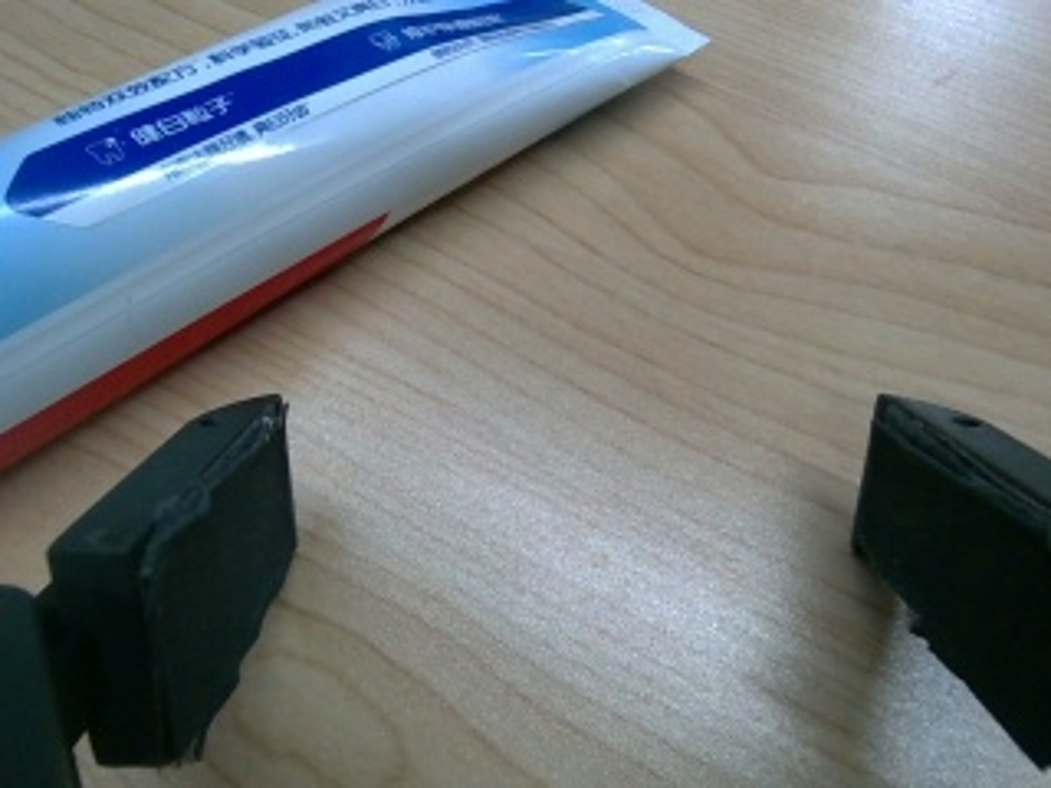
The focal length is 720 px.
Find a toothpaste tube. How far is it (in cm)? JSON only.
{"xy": [50, 267], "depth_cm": 9.3}
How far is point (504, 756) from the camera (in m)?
0.091
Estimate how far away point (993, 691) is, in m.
0.068
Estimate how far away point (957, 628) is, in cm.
7.3
